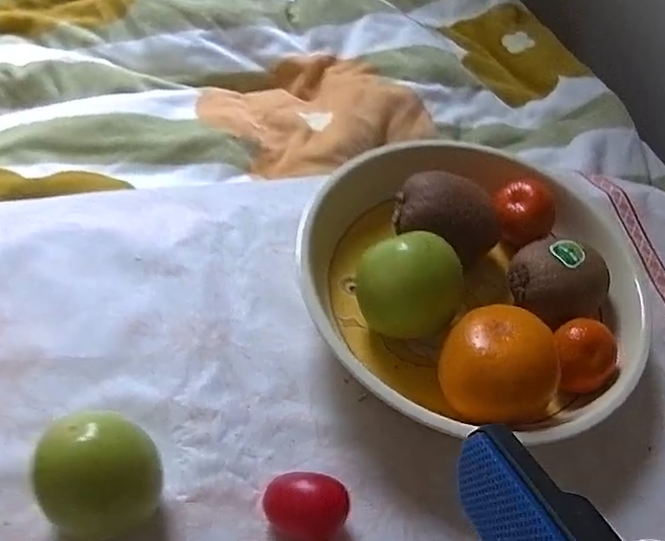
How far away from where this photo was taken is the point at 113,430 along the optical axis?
0.716ft

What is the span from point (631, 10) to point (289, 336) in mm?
1002

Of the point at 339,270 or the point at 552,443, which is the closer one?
the point at 552,443

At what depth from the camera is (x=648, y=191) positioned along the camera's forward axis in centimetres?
42.1

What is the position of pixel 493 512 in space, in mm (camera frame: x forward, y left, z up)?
(103, -30, -43)

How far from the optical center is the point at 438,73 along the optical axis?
0.772 meters

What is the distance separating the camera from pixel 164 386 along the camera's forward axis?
0.283 meters

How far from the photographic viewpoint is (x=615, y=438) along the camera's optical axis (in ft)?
0.976

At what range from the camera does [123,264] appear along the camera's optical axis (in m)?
0.326

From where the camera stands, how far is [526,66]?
32.46 inches

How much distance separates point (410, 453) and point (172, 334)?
0.131 metres

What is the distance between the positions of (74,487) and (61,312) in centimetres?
12.2

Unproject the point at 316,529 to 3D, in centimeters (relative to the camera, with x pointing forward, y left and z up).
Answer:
(23.4, 0.3, -10.3)

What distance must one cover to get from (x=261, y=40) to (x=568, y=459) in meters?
0.661

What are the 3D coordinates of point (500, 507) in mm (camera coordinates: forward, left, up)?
(101, -31, -41)

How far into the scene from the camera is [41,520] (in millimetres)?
230

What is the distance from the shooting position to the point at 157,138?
64.8cm

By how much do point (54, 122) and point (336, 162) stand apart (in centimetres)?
32.7

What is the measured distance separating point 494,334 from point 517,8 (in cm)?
84.2

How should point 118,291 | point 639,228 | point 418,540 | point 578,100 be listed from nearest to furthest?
point 418,540 → point 118,291 → point 639,228 → point 578,100

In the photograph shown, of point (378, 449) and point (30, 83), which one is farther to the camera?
point (30, 83)

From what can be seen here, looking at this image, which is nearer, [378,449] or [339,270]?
[378,449]

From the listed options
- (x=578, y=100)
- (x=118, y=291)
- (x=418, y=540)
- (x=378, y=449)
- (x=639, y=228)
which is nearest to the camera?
(x=418, y=540)
